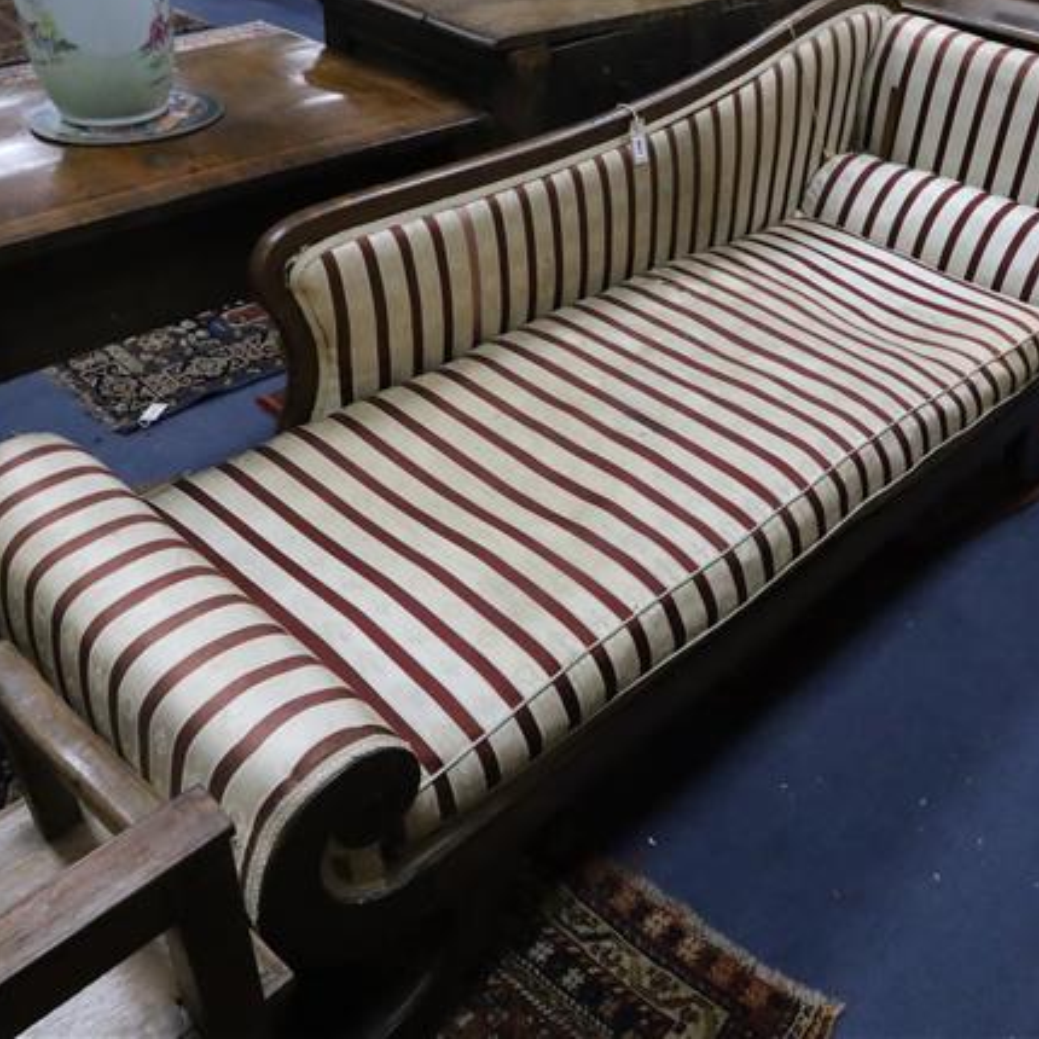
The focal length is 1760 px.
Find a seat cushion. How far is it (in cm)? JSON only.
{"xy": [600, 489], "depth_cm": 225.8}
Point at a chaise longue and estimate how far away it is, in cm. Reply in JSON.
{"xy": [573, 443], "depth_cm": 234.0}
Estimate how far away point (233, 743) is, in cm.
180.6
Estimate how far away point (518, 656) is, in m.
2.021
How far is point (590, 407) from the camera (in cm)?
241.3
